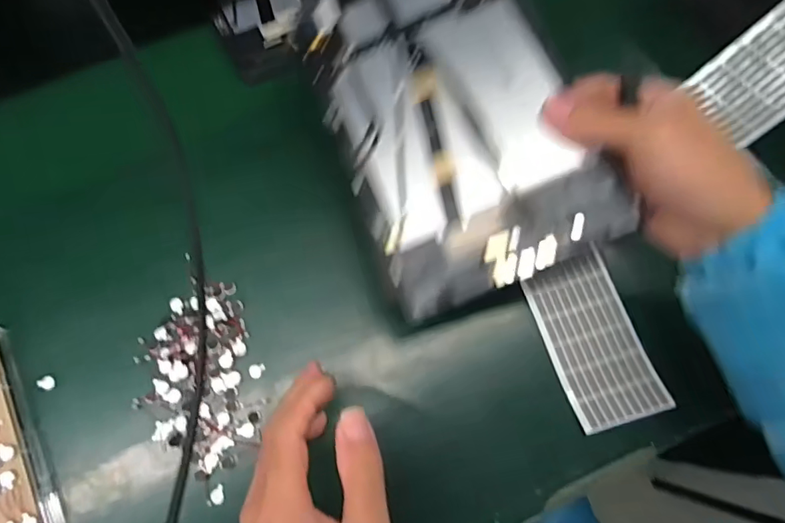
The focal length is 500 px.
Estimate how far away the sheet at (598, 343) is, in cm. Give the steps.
Opposite edges: (556, 268), (633, 422)
Real span ≈ 13.2 cm
Span in the image = sqrt((633 - 556)^2 + (422 - 268)^2) = 172 px
Depth = focal length * real span / span in the image = 500 * 13.2 / 172 = 38.4 cm
